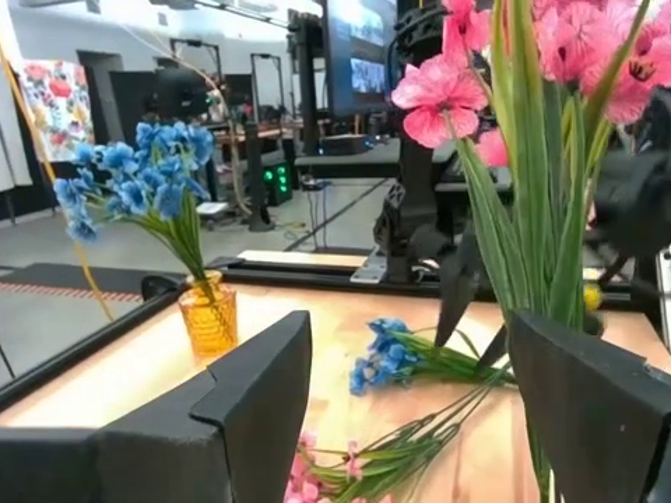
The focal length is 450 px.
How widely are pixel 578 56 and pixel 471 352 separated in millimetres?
475

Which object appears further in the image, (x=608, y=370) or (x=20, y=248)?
(x=20, y=248)

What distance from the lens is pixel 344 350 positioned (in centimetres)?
58.9

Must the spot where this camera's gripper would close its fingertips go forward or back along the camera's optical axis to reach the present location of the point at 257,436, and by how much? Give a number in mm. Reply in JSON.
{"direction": "back", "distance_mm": 39}

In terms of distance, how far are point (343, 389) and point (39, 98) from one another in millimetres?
5928

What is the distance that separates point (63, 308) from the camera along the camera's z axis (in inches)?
115.83

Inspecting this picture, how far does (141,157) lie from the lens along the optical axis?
1.618 ft

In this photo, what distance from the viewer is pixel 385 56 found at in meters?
1.597

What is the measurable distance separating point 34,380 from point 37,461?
2.064 ft

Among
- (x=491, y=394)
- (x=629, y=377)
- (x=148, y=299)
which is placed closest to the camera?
(x=629, y=377)

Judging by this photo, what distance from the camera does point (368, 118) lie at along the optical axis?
149.9 cm

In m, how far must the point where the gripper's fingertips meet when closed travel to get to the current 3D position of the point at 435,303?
0.609

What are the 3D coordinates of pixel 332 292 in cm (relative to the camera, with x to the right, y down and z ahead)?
(-0.4, 6.9, 76.6)

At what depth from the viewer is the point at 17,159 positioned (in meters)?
4.975

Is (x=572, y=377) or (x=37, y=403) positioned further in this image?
(x=37, y=403)

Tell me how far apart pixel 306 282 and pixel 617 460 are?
73.7 cm

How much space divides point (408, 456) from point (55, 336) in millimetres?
2740

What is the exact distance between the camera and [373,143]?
1502mm

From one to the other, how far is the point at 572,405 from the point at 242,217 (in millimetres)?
4726

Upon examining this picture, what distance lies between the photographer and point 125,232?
4532mm

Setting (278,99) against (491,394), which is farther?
(278,99)

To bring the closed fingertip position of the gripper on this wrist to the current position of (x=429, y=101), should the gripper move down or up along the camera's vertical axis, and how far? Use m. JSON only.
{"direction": "up", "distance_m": 0.083}

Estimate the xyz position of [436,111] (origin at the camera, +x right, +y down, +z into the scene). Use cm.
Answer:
(4.3, -5.9, 18.8)

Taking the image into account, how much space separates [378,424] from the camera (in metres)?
0.447

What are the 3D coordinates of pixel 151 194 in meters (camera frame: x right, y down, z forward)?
(-0.187, -0.058, 0.475)

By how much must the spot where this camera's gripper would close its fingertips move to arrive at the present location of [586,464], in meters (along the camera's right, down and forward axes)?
(0.023, 0.014, -0.039)

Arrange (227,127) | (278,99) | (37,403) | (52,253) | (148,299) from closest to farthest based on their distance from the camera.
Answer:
1. (37,403)
2. (148,299)
3. (52,253)
4. (227,127)
5. (278,99)
